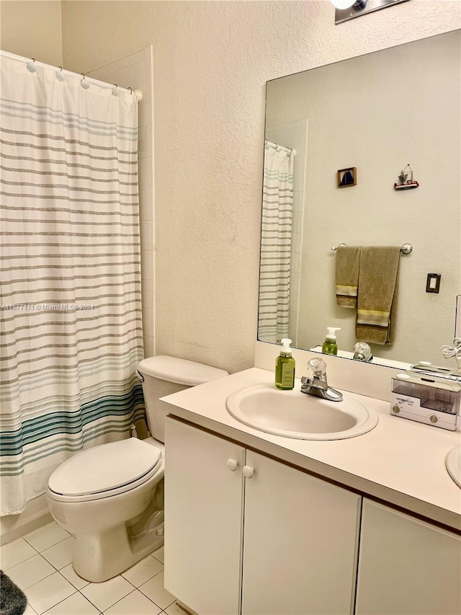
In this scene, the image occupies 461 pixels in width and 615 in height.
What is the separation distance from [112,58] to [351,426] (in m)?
2.06

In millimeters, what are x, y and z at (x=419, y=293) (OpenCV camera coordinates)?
(563, -43, 1234)

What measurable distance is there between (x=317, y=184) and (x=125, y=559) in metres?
1.59

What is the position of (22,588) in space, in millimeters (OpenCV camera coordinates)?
(-767, 1037, 1531)

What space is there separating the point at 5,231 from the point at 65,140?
1.51 ft

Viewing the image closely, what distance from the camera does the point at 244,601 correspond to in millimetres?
1168

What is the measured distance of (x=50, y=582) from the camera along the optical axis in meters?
1.56

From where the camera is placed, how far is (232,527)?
45.9 inches

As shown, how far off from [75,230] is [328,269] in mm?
1084

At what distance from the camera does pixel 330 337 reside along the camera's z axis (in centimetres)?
143

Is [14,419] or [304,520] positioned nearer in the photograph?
[304,520]

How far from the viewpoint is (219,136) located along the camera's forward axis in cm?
170

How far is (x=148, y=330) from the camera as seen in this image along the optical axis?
2.09 meters

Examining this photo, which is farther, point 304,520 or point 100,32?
point 100,32

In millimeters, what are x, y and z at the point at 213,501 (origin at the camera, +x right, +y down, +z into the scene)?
(-49, 565, 1209)

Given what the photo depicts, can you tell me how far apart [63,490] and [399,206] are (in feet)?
4.74

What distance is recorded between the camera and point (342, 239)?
1.39 m

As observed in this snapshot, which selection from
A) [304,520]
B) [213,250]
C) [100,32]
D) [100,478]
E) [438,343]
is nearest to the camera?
[304,520]

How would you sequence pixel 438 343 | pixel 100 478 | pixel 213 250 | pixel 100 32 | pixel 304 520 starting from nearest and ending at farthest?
pixel 304 520
pixel 438 343
pixel 100 478
pixel 213 250
pixel 100 32

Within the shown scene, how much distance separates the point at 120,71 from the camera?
2.05 m

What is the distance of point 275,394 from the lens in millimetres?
1365

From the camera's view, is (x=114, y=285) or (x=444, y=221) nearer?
(x=444, y=221)

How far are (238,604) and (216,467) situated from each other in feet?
1.30
